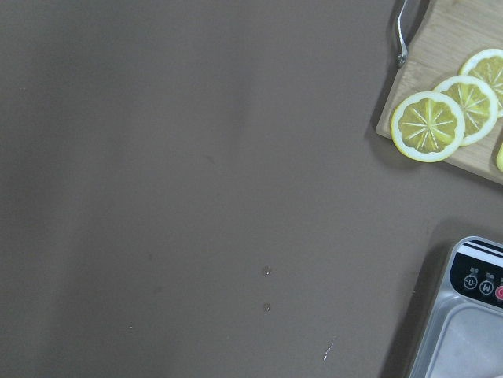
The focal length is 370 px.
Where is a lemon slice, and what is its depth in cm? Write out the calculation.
Position in the image: (428, 120)
Endpoints: (391, 126), (464, 126)
Apparent size = 464 - 391 = 73 px
Physical size ≈ 5.9 cm
Depth = focal length × physical size / apparent size = 370 × 5.9 / 73 = 29.9 cm
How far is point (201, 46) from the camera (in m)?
0.322
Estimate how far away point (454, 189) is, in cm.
32.8
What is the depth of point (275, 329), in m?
0.325
